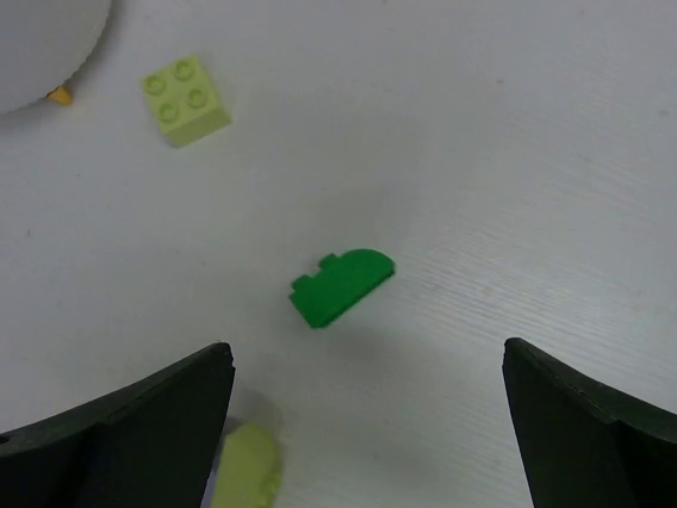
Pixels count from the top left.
- In a mirrored copy of the camera image, which side of the single green lego seen at (341, 286) would the pale yellow-green lego seen at (186, 100) appear on: left or right? Return JSON.
- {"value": "right"}
- To nudge the pale yellow-green lego seen at (186, 100) with the gripper, which way should the gripper head, left or right, from the camera's view? Return JSON.
- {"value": "left"}
